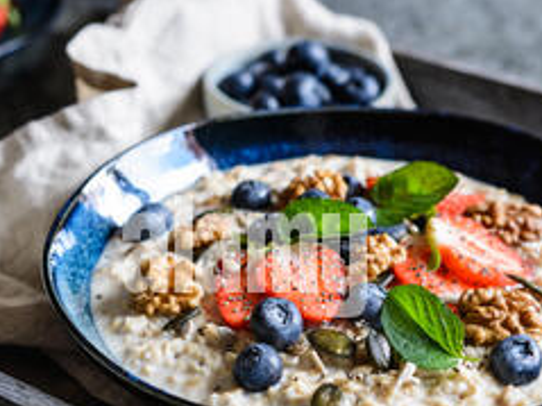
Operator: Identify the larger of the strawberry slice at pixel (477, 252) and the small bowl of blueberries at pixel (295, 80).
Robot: small bowl of blueberries
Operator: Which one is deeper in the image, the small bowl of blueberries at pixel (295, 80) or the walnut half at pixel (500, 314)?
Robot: small bowl of blueberries
